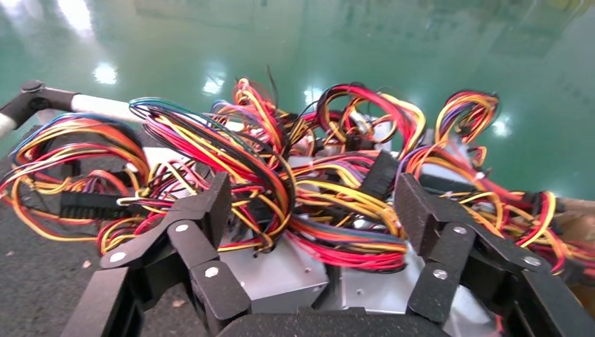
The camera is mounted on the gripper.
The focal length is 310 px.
The point at (87, 206) has a depth from the camera of 23.6 cm.
The distance from the camera to the point at (27, 236) is 39.6 cm.
The depth of the point at (74, 175) is 29.6 cm.
